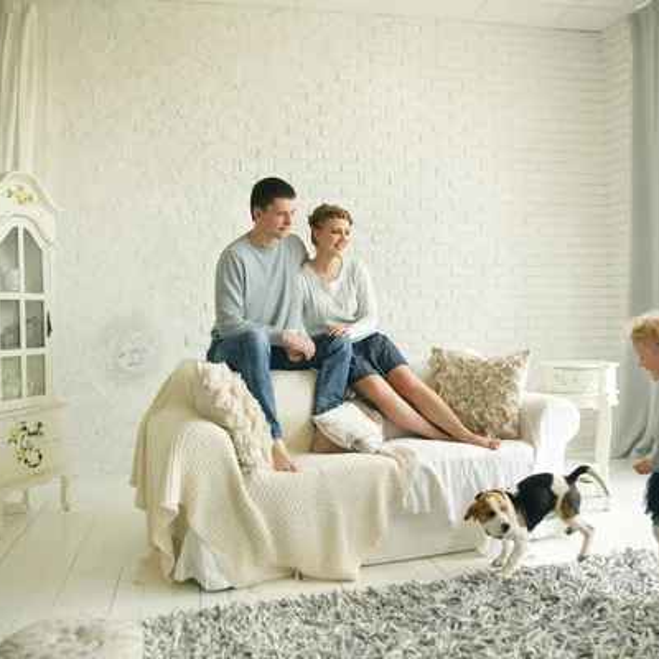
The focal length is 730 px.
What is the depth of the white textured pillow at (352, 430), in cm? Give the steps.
Edge pixels: (329, 410), (375, 452)
Physical size ≈ 25.7 cm
Apparent size = √((375 − 329)² + (452 − 410)²) = 62 px
Distance from the camera = focal length × physical size / apparent size = 730 × 25.7 / 62 = 302.6 cm
